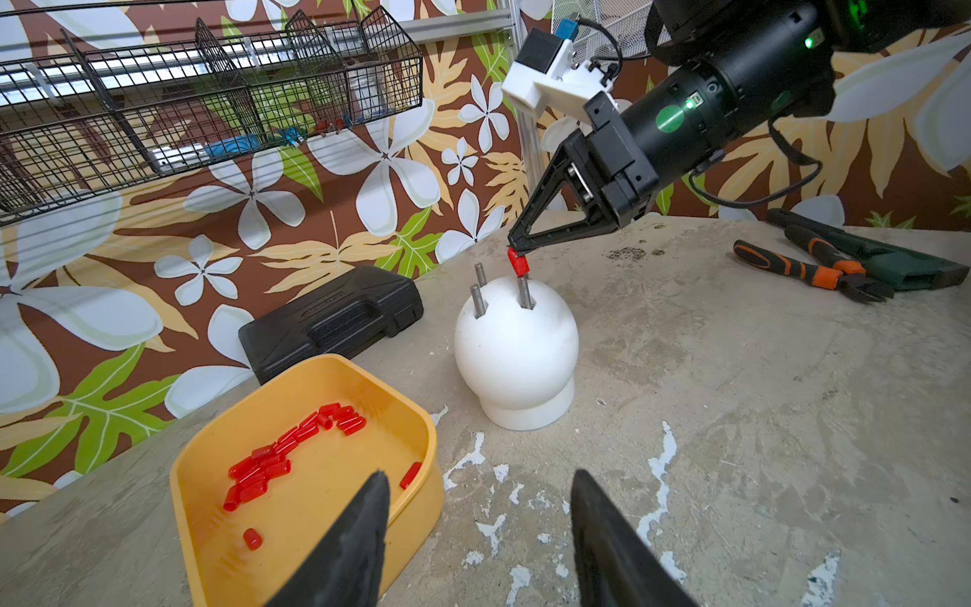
Query: What is the remaining forward travel for the fingers to reach the screw located at (524, 294)?
A) 19 centimeters B) 56 centimeters C) 33 centimeters
Result: A
Query: pointing line of jaws within 3 centimeters of the screw located at (524, 294)
A) Yes B) No
Result: B
Query: Along the approach vector, what's the offset from the TCP to the yellow tray located at (294, 378)?
A) 24 centimeters B) 36 centimeters
Result: A
